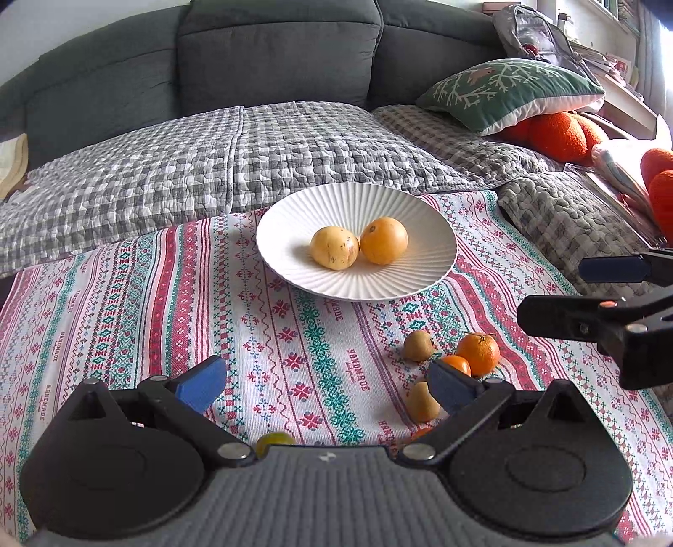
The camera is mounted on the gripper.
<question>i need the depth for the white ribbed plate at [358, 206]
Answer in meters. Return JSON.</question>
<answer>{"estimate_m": 0.384}</answer>
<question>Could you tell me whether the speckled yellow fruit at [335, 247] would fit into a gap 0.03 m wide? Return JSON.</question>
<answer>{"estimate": false}</answer>
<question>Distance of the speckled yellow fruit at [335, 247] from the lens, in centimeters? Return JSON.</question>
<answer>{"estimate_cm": 30.0}</answer>
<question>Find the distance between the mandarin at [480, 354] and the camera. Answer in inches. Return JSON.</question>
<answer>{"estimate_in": 8.7}</answer>
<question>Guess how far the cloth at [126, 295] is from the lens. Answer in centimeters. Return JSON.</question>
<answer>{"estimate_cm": 30.0}</answer>
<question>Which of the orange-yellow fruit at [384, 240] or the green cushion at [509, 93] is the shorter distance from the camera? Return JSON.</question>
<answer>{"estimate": "orange-yellow fruit"}</answer>
